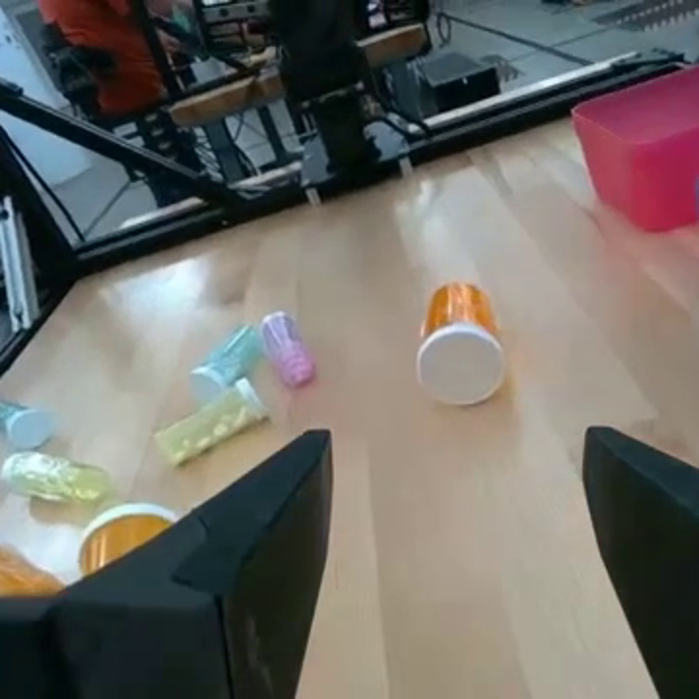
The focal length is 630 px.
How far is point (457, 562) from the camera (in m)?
0.258
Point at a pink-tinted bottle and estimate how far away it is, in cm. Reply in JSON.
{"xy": [288, 356], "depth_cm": 40.5}
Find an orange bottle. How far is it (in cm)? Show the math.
Location: (461, 362)
Edge pixels: (422, 343), (498, 343)
Size in pixels = 498 - 422 = 76 px
Physical size ~ 3.8 cm
Depth = focal length * physical size / size in pixels = 630 * 3.8 / 76 = 31.5 cm
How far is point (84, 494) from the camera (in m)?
0.359
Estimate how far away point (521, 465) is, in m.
0.292
